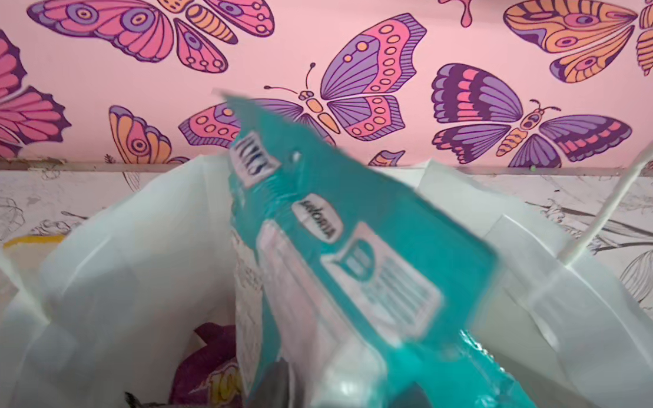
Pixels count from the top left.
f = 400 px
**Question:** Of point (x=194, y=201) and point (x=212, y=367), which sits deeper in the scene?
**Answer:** point (x=212, y=367)

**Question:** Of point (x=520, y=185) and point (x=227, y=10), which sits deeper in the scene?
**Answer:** point (x=520, y=185)

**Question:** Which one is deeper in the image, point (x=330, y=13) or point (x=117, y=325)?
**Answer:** point (x=330, y=13)

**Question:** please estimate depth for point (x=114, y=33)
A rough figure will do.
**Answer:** approx. 0.43 metres

